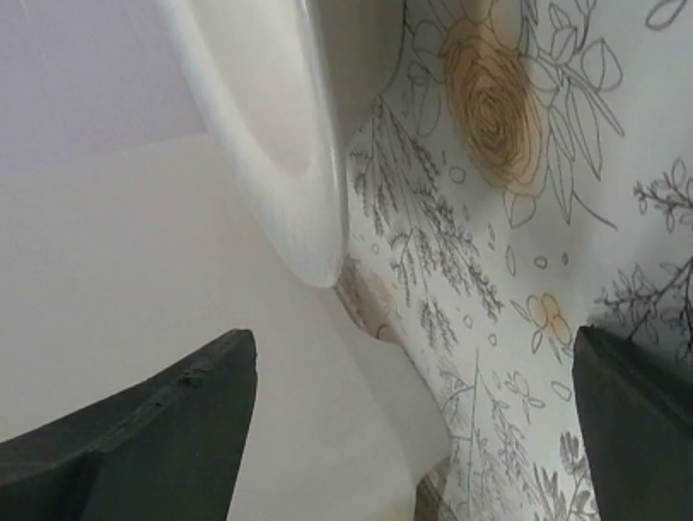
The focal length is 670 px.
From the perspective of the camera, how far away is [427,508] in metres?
0.379

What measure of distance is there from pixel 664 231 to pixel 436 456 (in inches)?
7.93

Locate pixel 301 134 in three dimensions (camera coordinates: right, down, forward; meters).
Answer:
(-0.014, -0.042, 0.224)

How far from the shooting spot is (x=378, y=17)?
158mm

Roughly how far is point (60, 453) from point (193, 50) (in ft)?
0.704

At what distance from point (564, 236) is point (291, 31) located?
13.8 cm

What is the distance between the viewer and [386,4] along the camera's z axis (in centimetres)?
15.9

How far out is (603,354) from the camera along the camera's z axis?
12.2 cm

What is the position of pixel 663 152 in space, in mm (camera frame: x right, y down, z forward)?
(50, -17, 101)

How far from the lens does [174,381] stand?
0.112 meters

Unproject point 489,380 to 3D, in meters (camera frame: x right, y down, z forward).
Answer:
(0.047, 0.039, 0.216)

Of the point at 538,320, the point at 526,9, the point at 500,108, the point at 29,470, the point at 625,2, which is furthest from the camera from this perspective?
the point at 538,320

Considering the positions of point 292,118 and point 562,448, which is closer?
point 562,448

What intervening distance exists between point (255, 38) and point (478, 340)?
0.138 meters

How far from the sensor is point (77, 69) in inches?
20.27

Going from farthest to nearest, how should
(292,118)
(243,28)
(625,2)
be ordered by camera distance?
(243,28) → (292,118) → (625,2)

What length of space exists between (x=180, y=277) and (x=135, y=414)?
0.218 metres

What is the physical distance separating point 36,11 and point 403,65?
15.17 inches

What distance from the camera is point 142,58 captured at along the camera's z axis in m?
0.533

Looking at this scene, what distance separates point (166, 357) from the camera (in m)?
0.285

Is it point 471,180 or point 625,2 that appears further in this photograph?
point 471,180

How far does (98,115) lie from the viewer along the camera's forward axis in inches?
21.60
